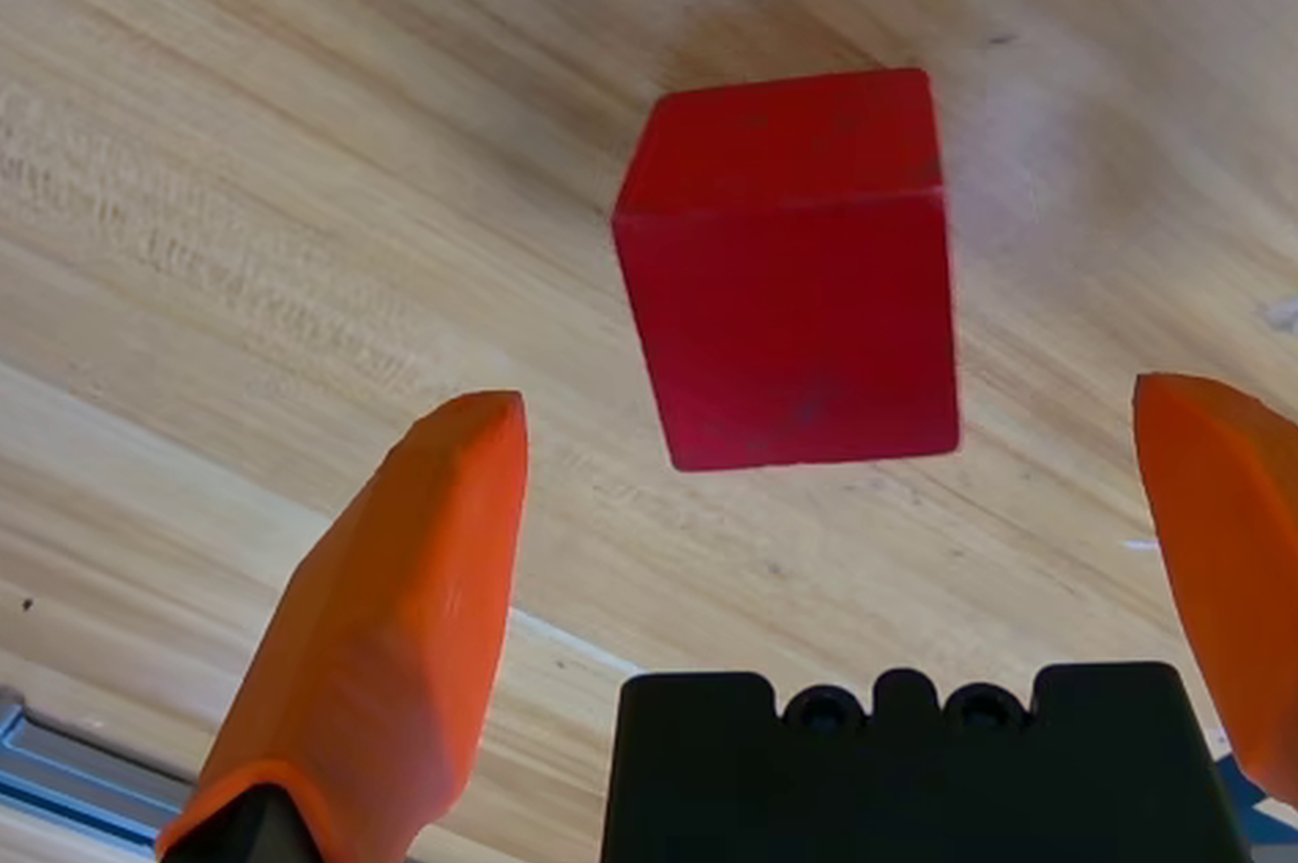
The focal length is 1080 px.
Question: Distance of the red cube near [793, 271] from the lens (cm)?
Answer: 12.7 cm

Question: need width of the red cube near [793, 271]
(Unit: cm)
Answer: 3.8 cm

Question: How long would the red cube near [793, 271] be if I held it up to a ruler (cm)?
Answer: 5.4 cm

